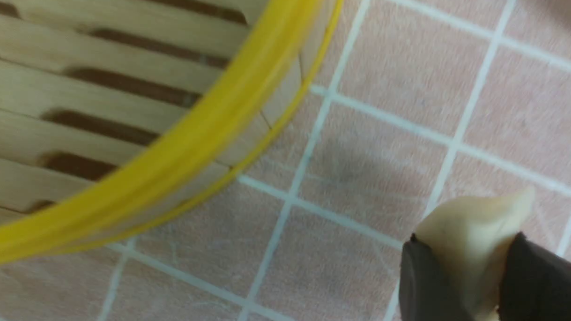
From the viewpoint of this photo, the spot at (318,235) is 15.5 centimetres away.
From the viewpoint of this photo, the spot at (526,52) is 15.4 centimetres away.
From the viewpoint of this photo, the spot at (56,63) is 13.6 centimetres away.
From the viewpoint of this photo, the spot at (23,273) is 16.0 centimetres away.
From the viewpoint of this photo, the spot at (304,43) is 10.6 centimetres away.
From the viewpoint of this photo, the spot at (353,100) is 15.6 centimetres away.
